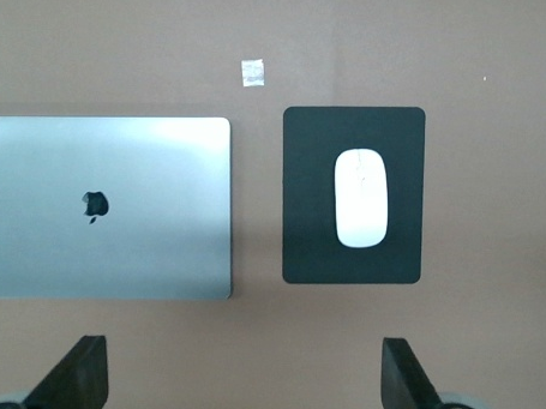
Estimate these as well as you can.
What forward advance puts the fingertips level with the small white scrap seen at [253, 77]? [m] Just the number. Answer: 0.376
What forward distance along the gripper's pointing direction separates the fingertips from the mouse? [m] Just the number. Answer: 0.375
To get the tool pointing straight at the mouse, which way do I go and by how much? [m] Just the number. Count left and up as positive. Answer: [-0.108, +0.035]
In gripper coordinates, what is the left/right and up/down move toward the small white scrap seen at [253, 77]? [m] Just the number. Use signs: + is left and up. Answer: [+0.014, +0.138]
